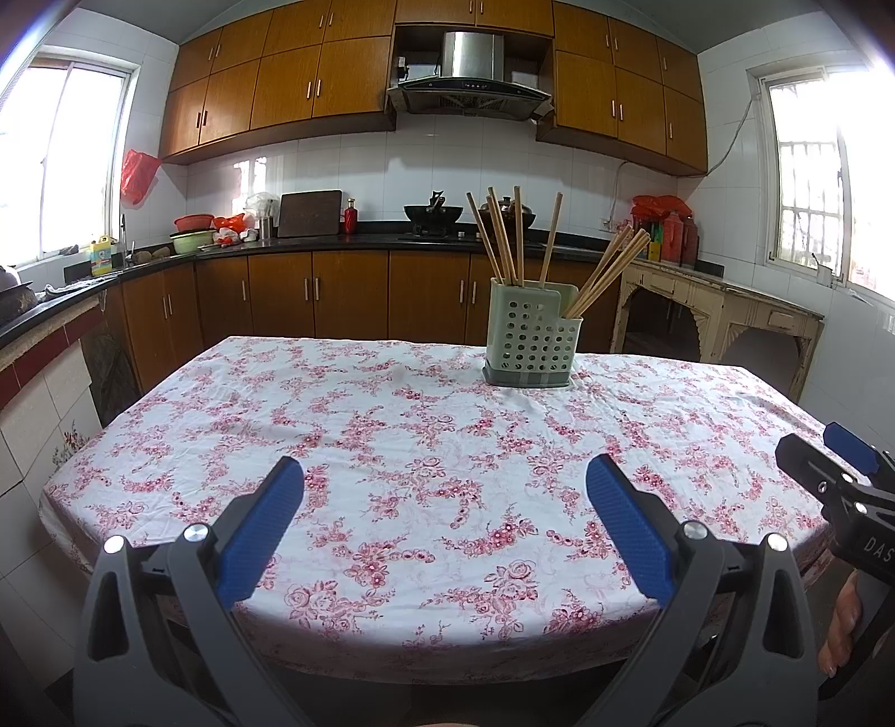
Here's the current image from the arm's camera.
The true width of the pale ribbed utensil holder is 13cm.
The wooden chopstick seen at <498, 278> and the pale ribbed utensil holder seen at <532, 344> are 10cm apart.
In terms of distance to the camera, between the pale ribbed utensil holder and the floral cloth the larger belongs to the pale ribbed utensil holder.
